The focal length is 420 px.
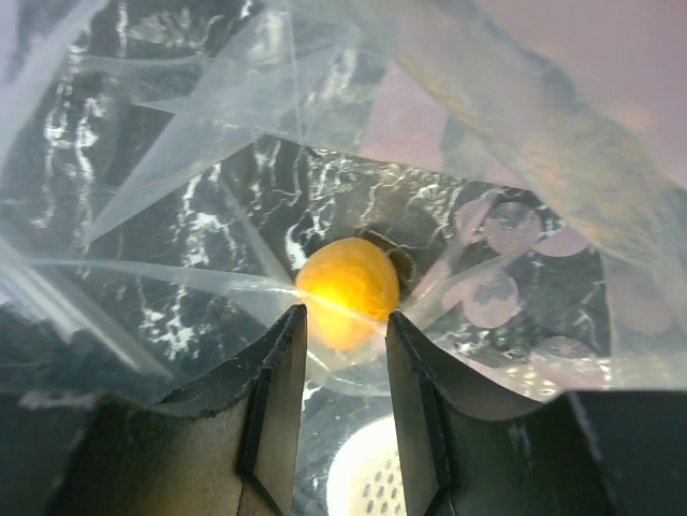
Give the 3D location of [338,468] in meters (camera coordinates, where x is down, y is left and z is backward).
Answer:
(0.105, 0.005, -0.214)

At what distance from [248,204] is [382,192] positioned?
0.337ft

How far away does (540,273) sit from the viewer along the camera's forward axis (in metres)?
0.228

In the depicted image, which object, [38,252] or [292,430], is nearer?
[292,430]

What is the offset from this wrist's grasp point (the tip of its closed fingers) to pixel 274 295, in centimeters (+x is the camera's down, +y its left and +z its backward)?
(0.5, 5.3, -16.4)

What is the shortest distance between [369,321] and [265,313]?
0.125 meters

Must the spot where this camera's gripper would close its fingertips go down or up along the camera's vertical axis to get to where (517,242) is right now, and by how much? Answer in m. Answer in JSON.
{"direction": "up", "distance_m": 0.030}

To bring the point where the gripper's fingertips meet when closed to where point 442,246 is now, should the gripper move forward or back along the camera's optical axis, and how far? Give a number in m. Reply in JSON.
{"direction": "forward", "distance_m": 0.098}

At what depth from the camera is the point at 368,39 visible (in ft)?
0.760

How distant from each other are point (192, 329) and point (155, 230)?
0.090m

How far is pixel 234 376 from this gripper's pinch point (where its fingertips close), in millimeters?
67

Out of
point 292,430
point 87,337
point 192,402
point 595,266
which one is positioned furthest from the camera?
point 87,337

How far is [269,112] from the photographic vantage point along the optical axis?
10.68 inches

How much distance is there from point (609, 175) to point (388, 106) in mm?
119

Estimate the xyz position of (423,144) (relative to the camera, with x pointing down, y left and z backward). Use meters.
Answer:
(-0.066, -0.042, -0.235)

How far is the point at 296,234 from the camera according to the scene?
289 mm

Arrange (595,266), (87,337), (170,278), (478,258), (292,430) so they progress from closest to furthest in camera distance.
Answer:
(292,430)
(595,266)
(478,258)
(170,278)
(87,337)

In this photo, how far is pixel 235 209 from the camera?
1.003 ft

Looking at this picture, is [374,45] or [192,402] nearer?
[192,402]

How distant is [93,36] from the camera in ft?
1.038

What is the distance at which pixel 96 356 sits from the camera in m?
0.423

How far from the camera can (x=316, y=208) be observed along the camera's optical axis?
0.908ft

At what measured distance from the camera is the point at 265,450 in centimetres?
8.2

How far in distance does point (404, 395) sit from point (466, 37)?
0.187m

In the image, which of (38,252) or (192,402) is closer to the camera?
(192,402)

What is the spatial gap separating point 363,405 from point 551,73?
0.785 ft

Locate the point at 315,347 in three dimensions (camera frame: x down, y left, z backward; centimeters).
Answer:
(6.2, 2.4, -30.8)
